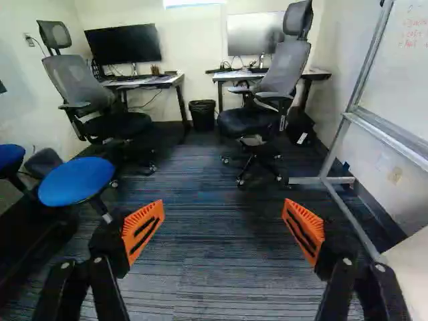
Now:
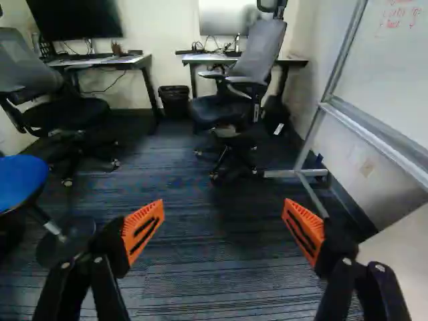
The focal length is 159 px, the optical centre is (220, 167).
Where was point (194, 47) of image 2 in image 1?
[222, 66]
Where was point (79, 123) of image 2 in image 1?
[127, 133]
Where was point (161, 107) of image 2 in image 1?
[190, 119]
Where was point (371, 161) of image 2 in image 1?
[399, 168]
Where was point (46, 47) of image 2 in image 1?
[97, 70]
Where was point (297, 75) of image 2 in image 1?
[320, 87]
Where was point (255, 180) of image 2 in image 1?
[280, 186]
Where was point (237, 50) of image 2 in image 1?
[261, 67]
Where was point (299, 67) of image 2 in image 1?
[323, 80]
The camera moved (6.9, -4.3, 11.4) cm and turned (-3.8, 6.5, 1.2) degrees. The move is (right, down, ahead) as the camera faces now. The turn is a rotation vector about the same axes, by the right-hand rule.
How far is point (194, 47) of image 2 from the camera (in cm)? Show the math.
Same point in image 1: (222, 66)
Lens distortion: small
With the camera's turn undone = (222, 66) rotated by (3.8, -6.5, -1.2) degrees = (201, 50)
Parallax in x = 201 - 194 = 7 px, too small to triangulate
Estimated depth ≈ 180.6 cm
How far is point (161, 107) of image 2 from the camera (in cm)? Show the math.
Same point in image 1: (190, 119)
Lens distortion: small
With the camera's turn undone = (190, 119) rotated by (3.8, -6.5, -1.2) degrees = (169, 106)
Parallax in x = 169 - 161 = 8 px, too small to triangulate
Estimated depth ≈ 227.1 cm
